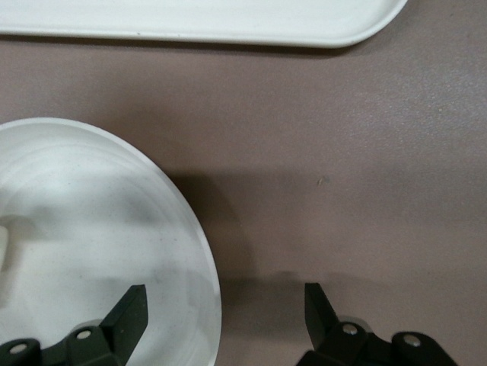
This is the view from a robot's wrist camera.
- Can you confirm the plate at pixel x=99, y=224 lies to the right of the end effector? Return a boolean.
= false
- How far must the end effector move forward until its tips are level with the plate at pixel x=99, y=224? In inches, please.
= 0.8
